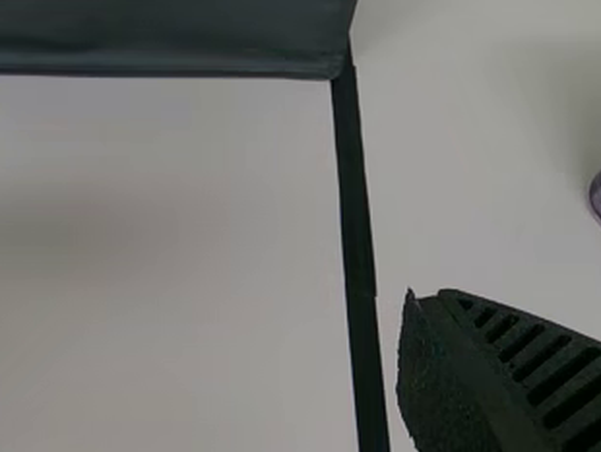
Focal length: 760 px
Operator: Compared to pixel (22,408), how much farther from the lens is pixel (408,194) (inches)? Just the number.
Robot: 4.1
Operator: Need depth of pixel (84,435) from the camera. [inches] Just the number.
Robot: 16.3
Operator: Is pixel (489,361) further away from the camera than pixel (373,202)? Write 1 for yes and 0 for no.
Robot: 0
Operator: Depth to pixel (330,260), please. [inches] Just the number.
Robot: 19.2
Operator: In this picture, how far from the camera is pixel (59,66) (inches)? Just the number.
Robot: 20.6
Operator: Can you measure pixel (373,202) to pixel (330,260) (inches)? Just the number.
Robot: 2.1
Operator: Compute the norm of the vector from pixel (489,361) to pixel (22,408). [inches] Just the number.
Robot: 14.8
